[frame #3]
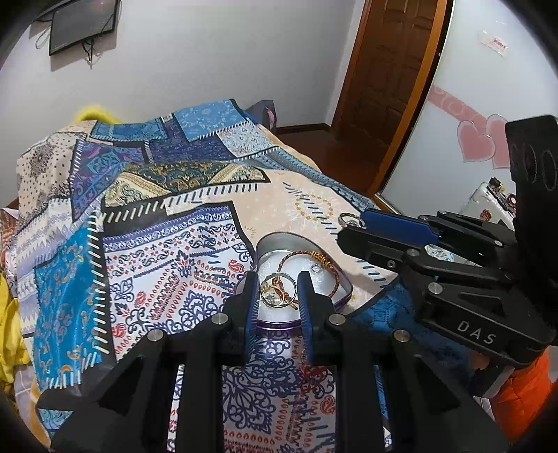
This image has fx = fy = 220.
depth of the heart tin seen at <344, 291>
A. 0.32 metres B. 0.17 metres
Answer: B.
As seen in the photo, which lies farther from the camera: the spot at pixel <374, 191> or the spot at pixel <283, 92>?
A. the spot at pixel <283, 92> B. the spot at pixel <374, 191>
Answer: A.
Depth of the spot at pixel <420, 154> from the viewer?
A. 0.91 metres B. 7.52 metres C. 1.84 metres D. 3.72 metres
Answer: A.
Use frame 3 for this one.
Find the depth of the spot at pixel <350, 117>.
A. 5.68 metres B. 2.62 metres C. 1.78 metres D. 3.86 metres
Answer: C.
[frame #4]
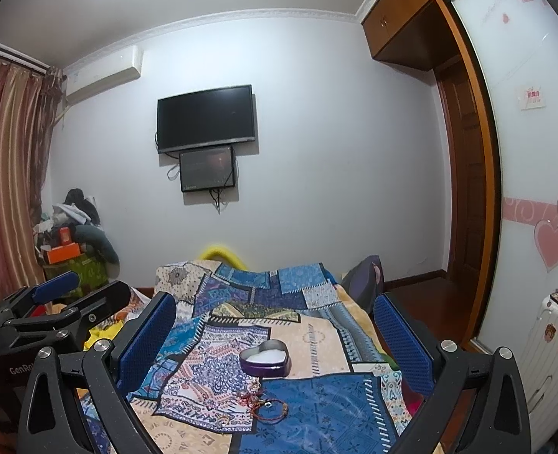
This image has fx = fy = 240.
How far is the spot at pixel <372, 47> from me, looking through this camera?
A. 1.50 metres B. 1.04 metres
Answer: A.
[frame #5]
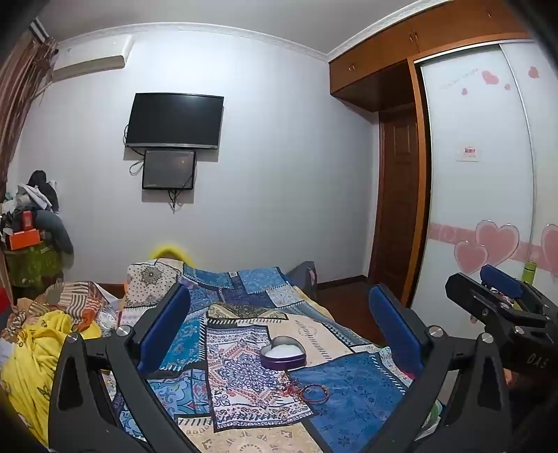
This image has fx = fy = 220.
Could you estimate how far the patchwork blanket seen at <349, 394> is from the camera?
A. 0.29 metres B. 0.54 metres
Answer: A.
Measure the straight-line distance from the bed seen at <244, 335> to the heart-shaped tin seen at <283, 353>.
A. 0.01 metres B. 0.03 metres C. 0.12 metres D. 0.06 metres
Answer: C.
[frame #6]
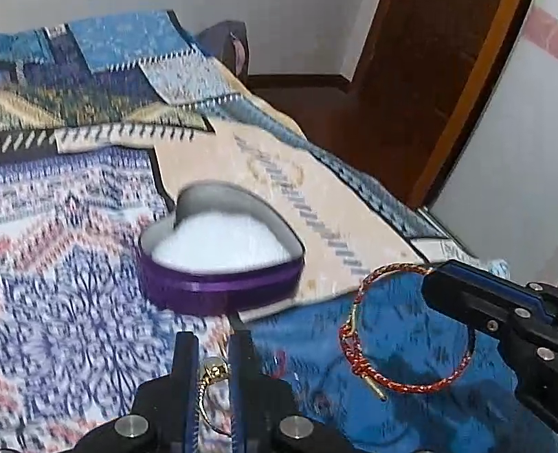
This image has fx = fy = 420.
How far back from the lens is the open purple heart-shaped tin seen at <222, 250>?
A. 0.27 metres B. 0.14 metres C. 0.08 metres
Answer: A.
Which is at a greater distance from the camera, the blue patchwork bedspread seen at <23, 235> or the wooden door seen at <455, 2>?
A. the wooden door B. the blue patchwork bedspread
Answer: A.
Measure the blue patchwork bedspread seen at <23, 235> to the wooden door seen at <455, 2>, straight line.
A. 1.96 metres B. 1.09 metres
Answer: A.
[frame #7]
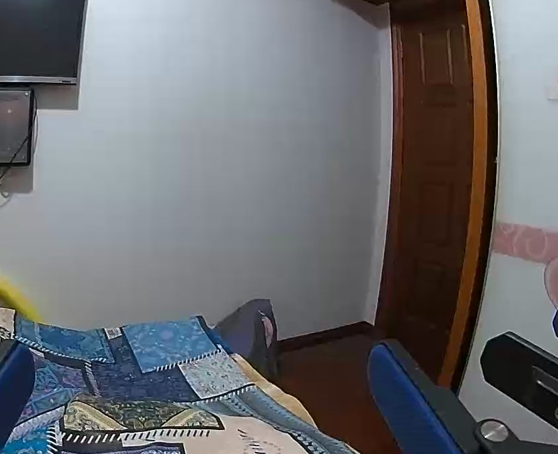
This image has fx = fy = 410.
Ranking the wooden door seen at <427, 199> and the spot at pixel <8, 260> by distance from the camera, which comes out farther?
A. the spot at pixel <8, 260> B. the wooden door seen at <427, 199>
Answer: B.
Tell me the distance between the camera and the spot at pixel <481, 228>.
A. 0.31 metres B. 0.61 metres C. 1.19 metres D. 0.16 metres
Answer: C.
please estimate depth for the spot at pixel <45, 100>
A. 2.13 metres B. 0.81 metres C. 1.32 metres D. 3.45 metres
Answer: C.
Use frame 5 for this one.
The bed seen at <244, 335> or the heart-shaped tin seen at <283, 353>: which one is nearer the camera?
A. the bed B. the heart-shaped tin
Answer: B.
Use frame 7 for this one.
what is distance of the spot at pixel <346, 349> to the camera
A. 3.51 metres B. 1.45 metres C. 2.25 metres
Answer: C.
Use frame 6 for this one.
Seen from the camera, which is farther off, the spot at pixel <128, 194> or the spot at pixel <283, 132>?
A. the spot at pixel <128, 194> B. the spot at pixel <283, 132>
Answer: B.
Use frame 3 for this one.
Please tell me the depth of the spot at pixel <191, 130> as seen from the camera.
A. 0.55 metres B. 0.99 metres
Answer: A.
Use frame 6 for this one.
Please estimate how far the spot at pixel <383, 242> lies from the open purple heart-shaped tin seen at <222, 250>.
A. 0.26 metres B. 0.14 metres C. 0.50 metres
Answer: B.
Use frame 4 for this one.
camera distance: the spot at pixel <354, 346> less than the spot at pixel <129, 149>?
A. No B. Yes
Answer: B.
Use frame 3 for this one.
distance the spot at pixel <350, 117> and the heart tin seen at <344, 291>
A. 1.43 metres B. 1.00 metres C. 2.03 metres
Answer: C.
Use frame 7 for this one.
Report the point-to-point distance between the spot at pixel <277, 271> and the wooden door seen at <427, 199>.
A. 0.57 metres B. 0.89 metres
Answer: B.
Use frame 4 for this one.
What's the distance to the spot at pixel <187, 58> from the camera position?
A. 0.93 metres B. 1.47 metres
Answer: B.
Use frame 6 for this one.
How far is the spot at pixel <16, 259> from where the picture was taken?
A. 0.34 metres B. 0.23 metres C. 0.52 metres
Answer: B.
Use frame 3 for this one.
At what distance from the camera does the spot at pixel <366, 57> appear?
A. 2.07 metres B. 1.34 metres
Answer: B.
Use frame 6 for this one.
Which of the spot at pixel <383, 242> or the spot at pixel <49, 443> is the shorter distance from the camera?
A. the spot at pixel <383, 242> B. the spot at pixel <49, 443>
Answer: B.
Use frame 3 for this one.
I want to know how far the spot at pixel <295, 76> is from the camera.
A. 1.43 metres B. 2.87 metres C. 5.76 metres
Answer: A.
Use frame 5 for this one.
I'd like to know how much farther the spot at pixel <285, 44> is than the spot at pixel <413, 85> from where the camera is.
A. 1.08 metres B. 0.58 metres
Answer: B.
